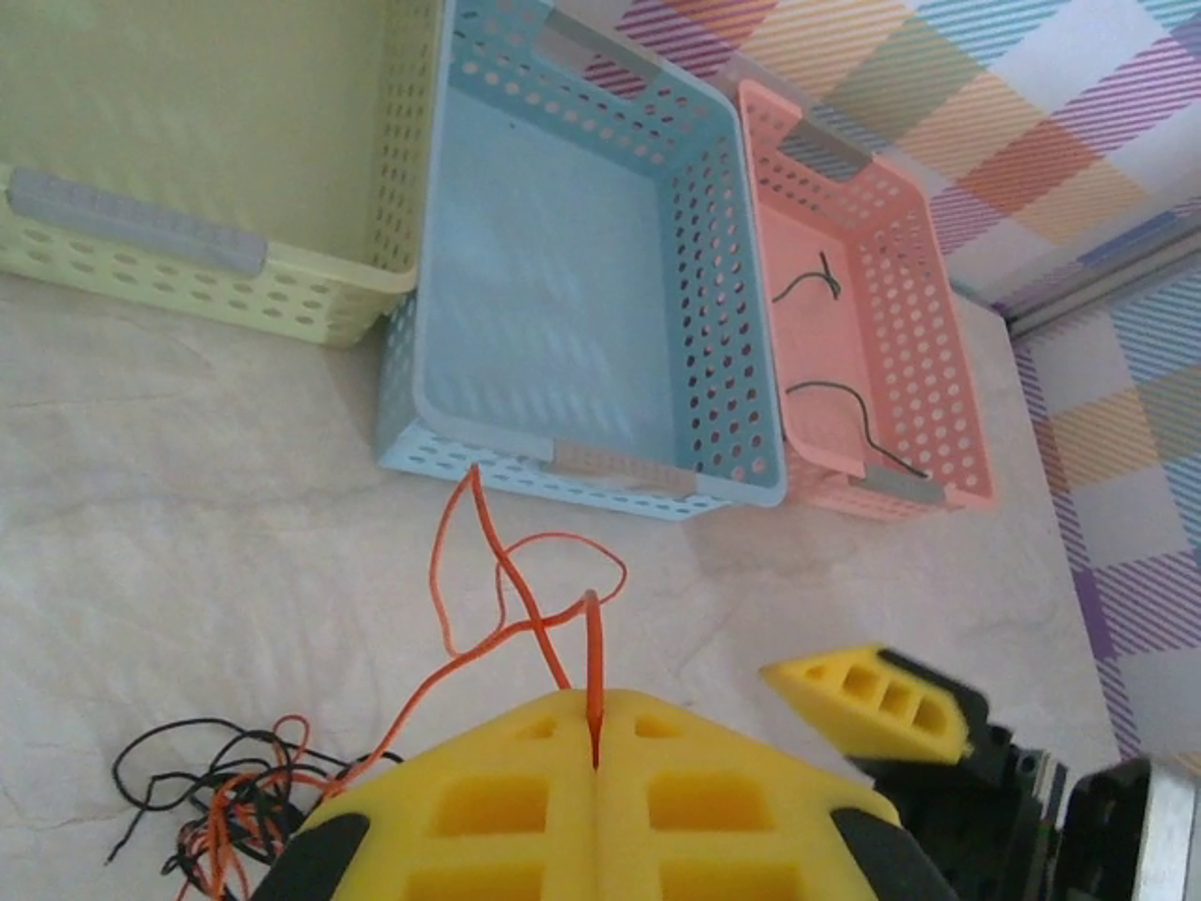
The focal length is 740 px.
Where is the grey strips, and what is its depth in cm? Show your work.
Pixel: (132, 224)
Endpoints: (130, 247), (142, 201)
Size in the image = sqrt((142 - 130)^2 + (247 - 201)^2) = 48 px
Physical size ≈ 1.7 cm
Distance from the camera = focal length * physical size / size in the image = 740 * 1.7 / 48 = 26.2 cm
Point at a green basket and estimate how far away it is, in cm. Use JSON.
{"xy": [303, 303], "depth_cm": 32.8}
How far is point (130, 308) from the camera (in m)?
0.33
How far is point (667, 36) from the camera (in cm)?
53.3
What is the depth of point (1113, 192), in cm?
68.5
